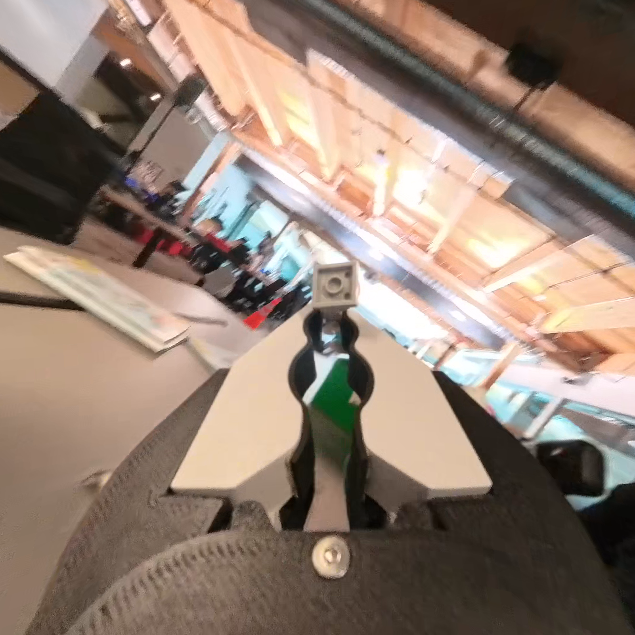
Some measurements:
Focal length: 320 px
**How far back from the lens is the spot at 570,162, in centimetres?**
About 208.6 cm

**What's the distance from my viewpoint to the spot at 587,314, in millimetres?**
About 4287 mm

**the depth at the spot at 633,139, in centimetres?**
About 238.4 cm

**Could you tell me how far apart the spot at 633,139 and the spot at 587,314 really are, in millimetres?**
About 2708 mm

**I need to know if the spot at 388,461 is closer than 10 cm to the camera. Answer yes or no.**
Yes

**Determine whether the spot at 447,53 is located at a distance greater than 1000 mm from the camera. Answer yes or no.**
Yes

